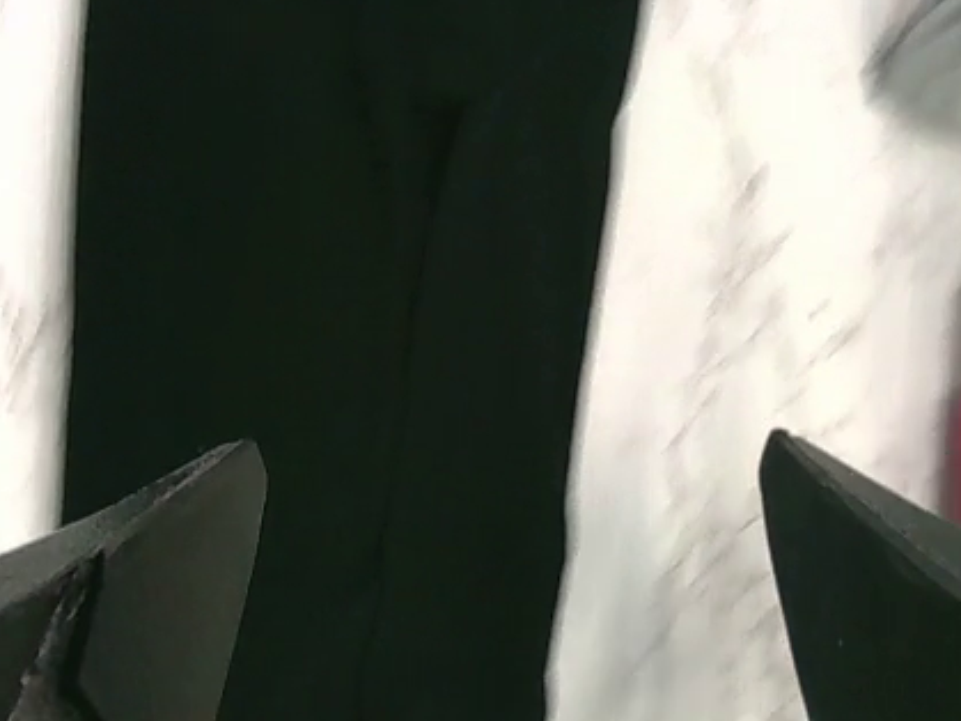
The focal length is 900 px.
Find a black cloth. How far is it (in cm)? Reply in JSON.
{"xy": [363, 5], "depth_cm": 39.6}
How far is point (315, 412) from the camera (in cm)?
39.0
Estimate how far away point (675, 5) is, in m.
0.50
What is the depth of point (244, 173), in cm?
36.9
